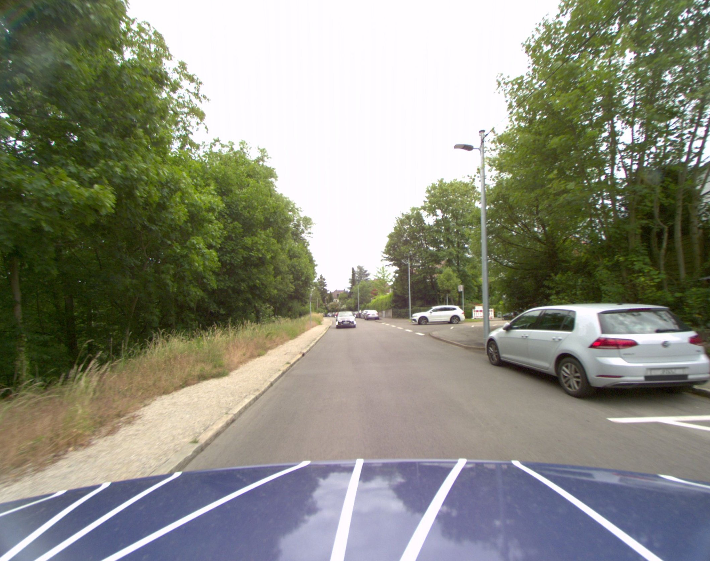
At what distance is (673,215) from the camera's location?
313 inches

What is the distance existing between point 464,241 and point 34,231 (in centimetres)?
4090

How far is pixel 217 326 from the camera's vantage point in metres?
14.8

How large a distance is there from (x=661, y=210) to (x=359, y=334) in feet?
48.7

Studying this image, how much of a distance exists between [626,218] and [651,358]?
7045 millimetres

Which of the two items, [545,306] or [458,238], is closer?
[545,306]

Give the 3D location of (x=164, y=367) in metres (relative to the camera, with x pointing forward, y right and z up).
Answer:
(6.46, -4.09, -1.87)

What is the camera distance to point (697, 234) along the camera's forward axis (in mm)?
7354

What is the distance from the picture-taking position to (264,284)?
51.4 feet

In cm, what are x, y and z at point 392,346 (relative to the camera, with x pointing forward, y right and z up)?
(1242, 159, -278)

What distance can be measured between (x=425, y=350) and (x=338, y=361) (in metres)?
3.48

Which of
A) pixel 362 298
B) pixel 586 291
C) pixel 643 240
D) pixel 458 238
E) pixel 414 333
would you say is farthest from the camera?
pixel 362 298

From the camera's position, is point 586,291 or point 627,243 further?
point 586,291

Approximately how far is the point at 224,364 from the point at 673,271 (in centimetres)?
1216

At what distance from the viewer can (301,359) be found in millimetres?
9733

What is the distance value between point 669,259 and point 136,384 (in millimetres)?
13135

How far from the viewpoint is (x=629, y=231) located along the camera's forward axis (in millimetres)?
7558

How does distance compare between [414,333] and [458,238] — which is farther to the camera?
[458,238]

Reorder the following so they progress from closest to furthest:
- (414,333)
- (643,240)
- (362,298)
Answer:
(643,240) < (414,333) < (362,298)

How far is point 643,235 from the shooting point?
8356mm

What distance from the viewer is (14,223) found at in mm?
4542

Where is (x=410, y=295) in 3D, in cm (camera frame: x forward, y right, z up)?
(4239, 782, -224)

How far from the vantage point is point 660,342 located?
13.1 feet
